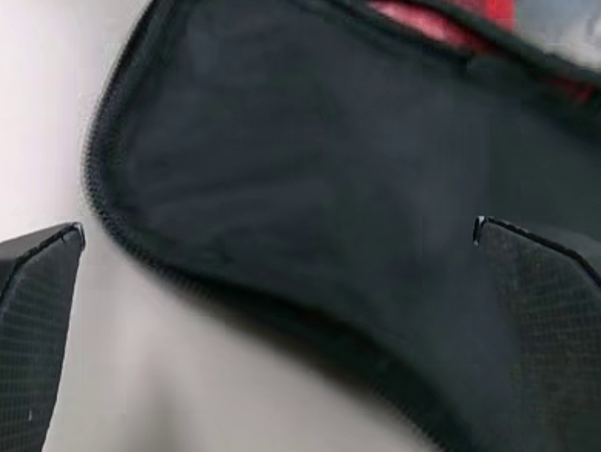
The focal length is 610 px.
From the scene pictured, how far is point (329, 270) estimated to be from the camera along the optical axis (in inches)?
6.78

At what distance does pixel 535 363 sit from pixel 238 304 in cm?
8.7

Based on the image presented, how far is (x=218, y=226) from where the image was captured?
165 mm

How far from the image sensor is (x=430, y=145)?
200 mm

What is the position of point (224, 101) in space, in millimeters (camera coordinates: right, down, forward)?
(-23, -37, 179)

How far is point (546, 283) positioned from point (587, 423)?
1.9cm

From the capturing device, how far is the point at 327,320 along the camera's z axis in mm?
164

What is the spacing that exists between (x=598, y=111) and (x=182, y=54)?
0.469 feet

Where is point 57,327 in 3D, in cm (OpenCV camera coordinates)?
(-3.7, 1.5, 8.9)

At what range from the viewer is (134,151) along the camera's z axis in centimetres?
16.4

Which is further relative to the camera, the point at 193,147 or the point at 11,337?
the point at 193,147

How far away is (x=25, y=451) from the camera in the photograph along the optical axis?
0.244 ft

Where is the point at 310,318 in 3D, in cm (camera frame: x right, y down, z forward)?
(0.2, 2.4, 16.4)

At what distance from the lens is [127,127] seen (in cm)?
16.5

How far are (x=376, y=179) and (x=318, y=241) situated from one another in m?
0.030

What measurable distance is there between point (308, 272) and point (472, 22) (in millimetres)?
111

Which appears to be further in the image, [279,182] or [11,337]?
[279,182]

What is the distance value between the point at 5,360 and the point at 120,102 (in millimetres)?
113

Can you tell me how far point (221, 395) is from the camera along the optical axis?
15.8 cm

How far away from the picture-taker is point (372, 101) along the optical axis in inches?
7.87

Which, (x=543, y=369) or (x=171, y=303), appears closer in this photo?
(x=543, y=369)
